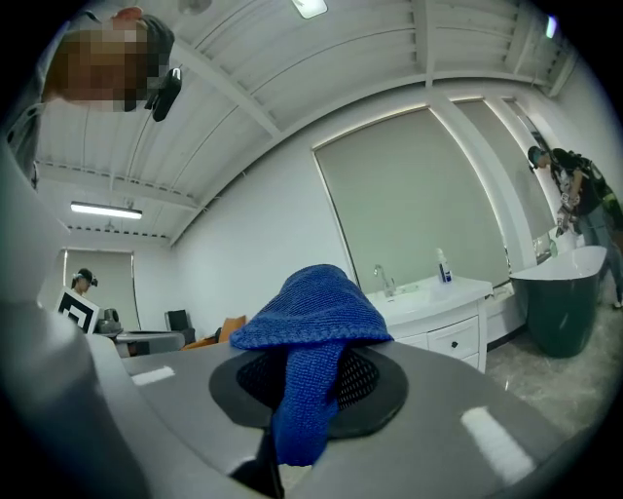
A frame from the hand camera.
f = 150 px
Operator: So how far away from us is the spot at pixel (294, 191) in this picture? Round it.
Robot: Around 1.5m.
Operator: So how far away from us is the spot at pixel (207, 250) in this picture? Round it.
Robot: Around 2.1m.
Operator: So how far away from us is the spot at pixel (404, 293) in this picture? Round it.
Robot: Around 0.9m.
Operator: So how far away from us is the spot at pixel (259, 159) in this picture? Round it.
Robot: Around 1.8m.
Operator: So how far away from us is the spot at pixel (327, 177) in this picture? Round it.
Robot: Around 1.5m.
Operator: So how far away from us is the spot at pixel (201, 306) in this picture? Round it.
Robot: Around 2.2m.
